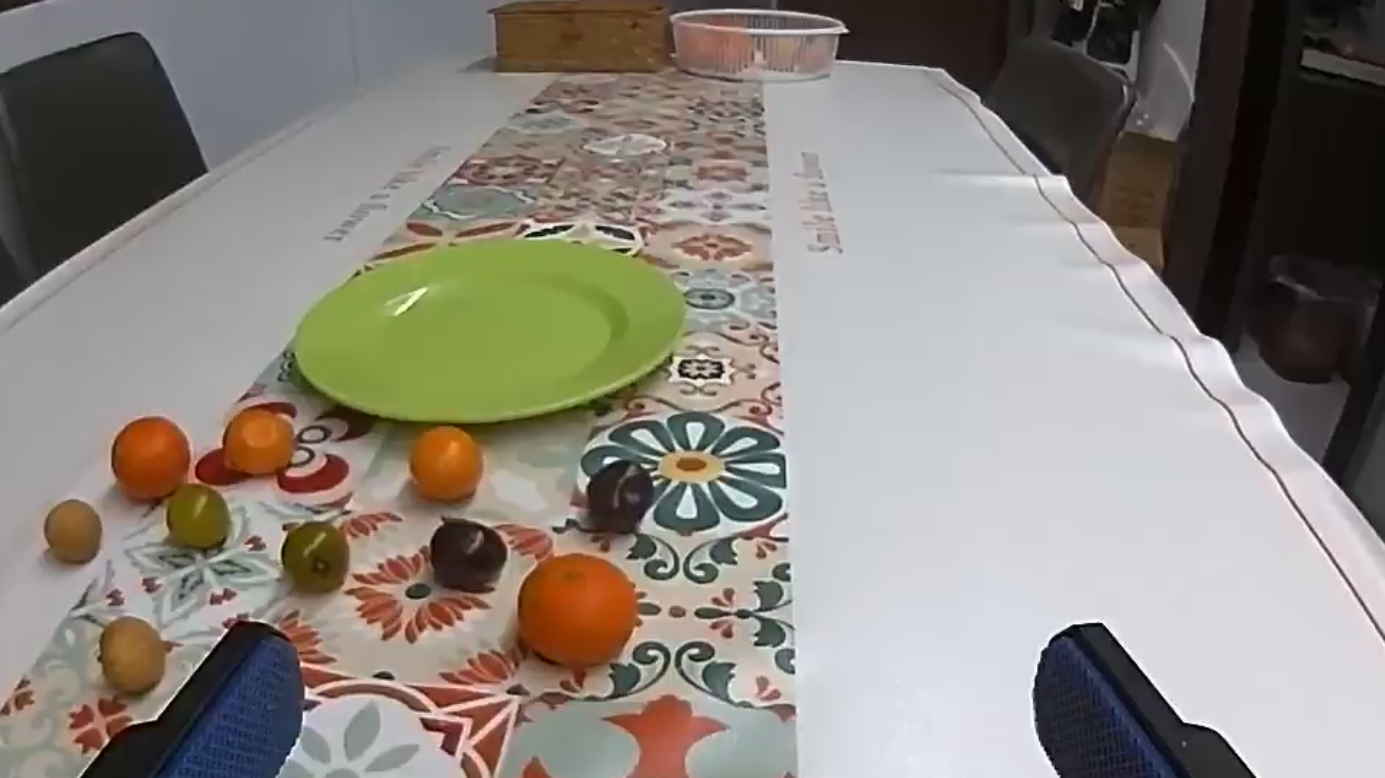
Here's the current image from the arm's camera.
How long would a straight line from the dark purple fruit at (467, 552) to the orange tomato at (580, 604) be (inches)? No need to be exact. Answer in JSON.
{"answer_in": 2}
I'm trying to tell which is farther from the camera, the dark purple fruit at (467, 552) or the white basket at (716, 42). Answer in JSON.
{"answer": "white basket"}
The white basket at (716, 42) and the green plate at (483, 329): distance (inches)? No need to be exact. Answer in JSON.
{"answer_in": 33}
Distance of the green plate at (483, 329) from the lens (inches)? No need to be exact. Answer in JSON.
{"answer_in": 20}
